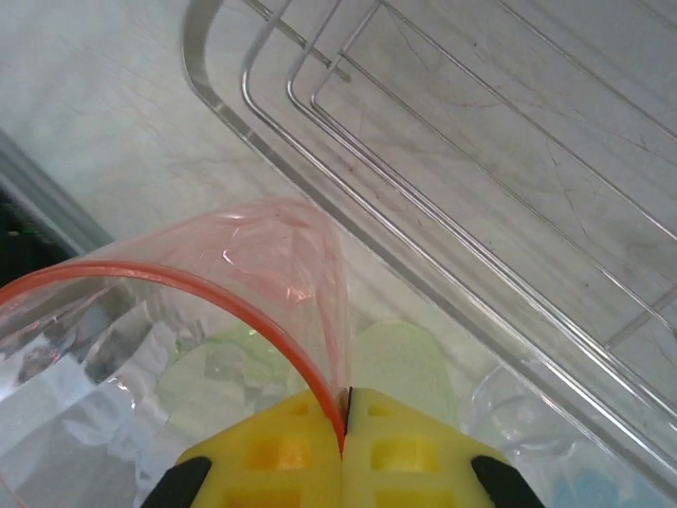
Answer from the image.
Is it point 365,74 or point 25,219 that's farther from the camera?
point 25,219
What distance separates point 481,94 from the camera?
21.7 cm
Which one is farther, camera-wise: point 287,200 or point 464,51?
point 287,200
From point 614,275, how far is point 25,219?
38.8 cm
